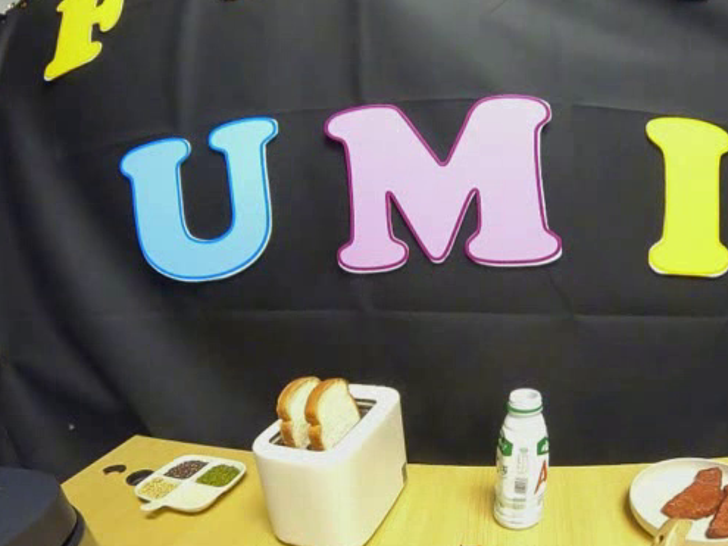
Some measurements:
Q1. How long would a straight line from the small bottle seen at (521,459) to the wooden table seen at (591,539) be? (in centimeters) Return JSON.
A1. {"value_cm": 15.0}

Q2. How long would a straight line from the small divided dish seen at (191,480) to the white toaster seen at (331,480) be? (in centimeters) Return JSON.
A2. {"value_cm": 31.3}

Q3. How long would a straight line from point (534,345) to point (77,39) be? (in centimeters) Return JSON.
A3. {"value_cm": 122.6}

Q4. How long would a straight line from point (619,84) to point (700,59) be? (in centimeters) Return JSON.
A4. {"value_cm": 20.9}

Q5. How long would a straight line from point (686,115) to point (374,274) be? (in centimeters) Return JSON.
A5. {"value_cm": 63.4}

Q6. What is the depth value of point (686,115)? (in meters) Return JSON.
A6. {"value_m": 0.634}

